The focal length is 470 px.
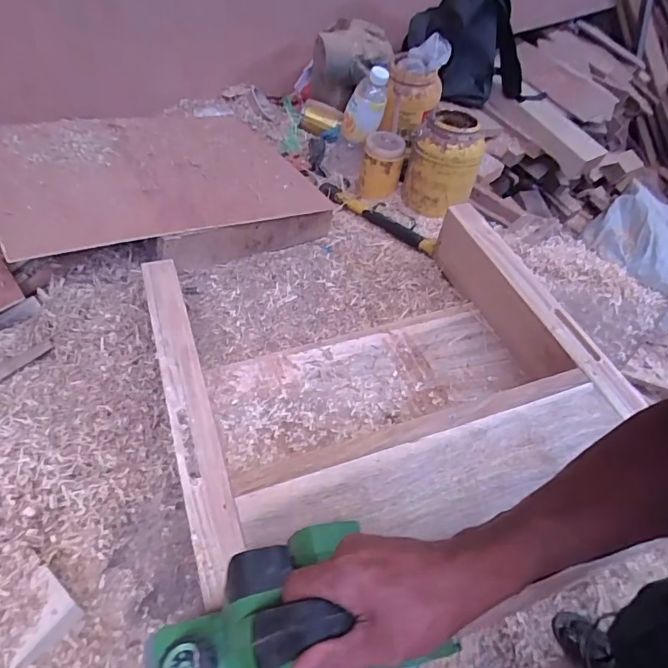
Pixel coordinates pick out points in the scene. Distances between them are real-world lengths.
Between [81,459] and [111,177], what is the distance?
0.472m

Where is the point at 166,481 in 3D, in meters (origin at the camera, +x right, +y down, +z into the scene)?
(-0.233, 0.205, 0.654)

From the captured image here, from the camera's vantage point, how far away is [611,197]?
6.301ft

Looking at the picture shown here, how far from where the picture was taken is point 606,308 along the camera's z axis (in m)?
0.945

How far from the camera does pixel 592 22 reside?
2.237 metres

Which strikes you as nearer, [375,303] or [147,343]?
[147,343]

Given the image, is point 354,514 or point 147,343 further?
point 147,343

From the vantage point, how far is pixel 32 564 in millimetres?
542

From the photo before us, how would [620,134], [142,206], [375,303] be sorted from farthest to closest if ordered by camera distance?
[620,134], [375,303], [142,206]

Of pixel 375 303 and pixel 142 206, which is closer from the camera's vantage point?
pixel 142 206

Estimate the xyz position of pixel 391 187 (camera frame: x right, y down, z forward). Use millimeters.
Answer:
(138, -349, 1128)

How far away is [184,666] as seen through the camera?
34.3cm

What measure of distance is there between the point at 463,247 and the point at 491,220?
0.330 metres

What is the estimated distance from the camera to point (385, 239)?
105.0 centimetres

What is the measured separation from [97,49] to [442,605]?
5.007 ft

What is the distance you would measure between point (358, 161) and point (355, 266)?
13.81 inches

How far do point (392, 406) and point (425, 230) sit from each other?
499mm

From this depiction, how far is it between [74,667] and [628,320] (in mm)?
1027

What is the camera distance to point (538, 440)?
598 mm

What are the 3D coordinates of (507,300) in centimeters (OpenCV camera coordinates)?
(30.4, -5.9, 82.5)

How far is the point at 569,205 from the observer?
1.810m

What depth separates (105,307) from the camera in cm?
67.7

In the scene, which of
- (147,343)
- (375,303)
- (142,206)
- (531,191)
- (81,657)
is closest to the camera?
(81,657)
